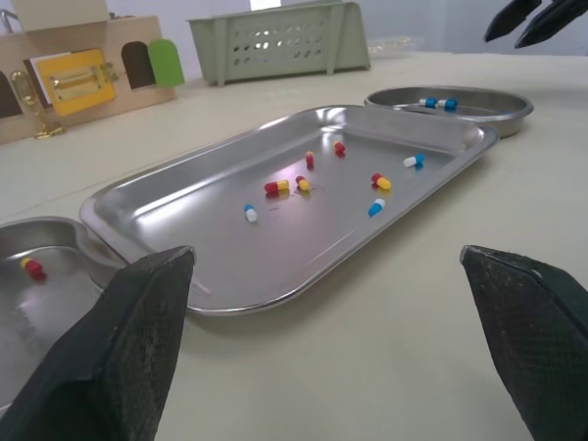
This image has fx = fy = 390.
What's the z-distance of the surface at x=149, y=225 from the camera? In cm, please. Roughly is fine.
28 centimetres.
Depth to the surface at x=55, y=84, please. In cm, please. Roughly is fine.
51 centimetres.
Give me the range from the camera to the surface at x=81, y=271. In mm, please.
232 millimetres.
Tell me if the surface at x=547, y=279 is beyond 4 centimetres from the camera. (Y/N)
Y.
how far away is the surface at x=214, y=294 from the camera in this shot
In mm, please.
206 millimetres.
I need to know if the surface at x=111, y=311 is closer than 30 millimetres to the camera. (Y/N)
N.
